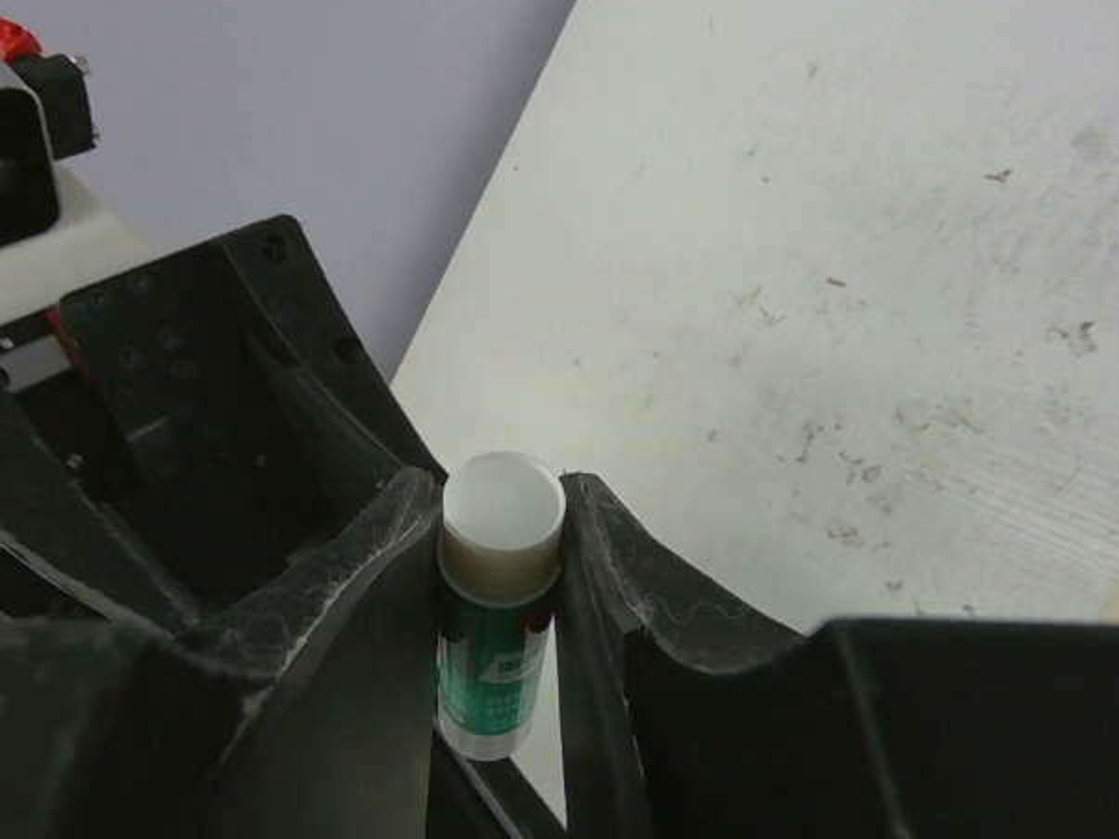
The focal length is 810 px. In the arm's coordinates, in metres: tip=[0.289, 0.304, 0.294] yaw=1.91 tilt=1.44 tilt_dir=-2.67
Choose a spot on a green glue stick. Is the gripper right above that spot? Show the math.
Green glue stick: pixel (505, 505)
Going straight down, the gripper lands at: (1027, 676)
Gap right in the image ≈ 0.023 m (measured parallel to the ground, though from here the point appears left of the landing spot)
Gap up in the image ≈ -0.015 m (measured parallel to the ground, though from here the point appears above the landing spot)
Image right, in the arm's axes = (cos(yaw), sin(yaw)) = (cos(1.91), sin(1.91)) = (-0.333, 0.943)
Image up, in the arm's axes = (-sin(yaw), cos(yaw)) = (-0.943, -0.333)
Move = gap right × image right + gap up × image up = 0.023 × (-0.333, 0.943) + (-0.015) × (-0.943, -0.333) = (0.006, 0.027) m
Goal = tip + move = (0.289, 0.304) + (0.006, 0.027) = (0.295, 0.331) m
Distance to move = √(0.006² + 0.027²) = 0.028 m
Lined up (within 0.02 m)? 0.028 ≥ 0.02, so no
